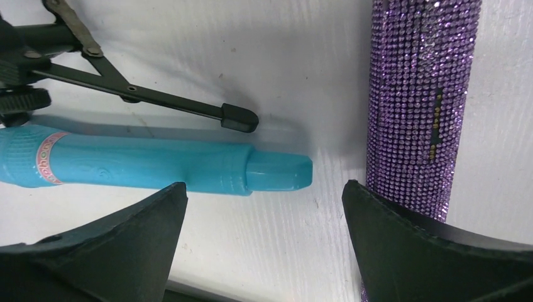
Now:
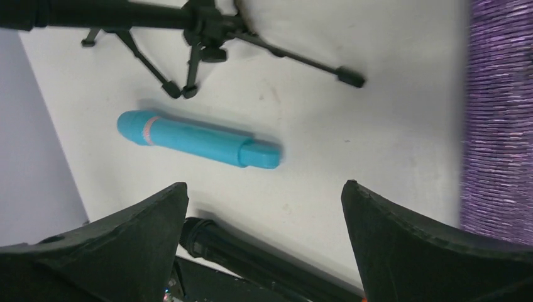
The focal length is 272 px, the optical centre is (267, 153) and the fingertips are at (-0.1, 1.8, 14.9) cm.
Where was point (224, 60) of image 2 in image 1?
[47, 104]
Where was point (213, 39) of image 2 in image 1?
[11, 85]
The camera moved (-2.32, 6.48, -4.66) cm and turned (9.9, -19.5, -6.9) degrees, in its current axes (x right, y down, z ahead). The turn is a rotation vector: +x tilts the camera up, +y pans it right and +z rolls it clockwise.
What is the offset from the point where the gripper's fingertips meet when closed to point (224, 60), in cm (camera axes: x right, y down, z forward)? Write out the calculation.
Same point in image 1: (47, 104)
Lens distortion: small
With the camera's turn undone = (47, 104) rotated by (-9.9, 19.5, 6.9) degrees = (177, 140)
Shift in y = 140 - 60 = 80 px
Pixels from centre = 140 - 153 = -13 px
Depth = (focal length * move down - pixels from centre * move ahead) / shift = (272 * 6.48 - (-13) * (-4.66)) / 80 = (1762.56 - 60.58) / 80 = 1701.98 / 80 = 21.3 cm
Right of the camera = (x - centre x) * depth / focal length = (224 - 267) * 21.3 / 272 = -3.4 cm
Down from the camera = (y - centre y) * depth / focal length = (60 - 153) * 21.3 / 272 = -7.3 cm
Offset = (right, down, depth) - fingertips = (-3.4, -7.3, 21.3) - (-0.1, 1.8, 14.9) = (-3.3, -9.1, 6.4) cm
Would the fingertips close on that exact spot? no
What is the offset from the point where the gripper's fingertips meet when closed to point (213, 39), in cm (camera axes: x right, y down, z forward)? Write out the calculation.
Same point in image 1: (11, 85)
Lens distortion: small
With the camera's turn undone = (11, 85) rotated by (-9.9, 19.5, 6.9) degrees = (156, 124)
Shift in y = 124 - 39 = 85 px
Pixels from centre = 124 - 153 = -29 px
Depth = (focal length * move down - pixels from centre * move ahead) / shift = (272 * 6.48 - (-29) * (-4.66)) / 85 = (1762.56 - 135.14) / 85 = 1627.42 / 85 = 19.1 cm
Right of the camera = (x - centre x) * depth / focal length = (213 - 267) * 19.1 / 272 = -3.8 cm
Down from the camera = (y - centre y) * depth / focal length = (39 - 153) * 19.1 / 272 = -8.0 cm
Offset = (right, down, depth) - fingertips = (-3.8, -8.0, 19.1) - (-0.1, 1.8, 14.9) = (-3.7, -9.8, 4.2) cm
Would the fingertips close on that exact spot? no
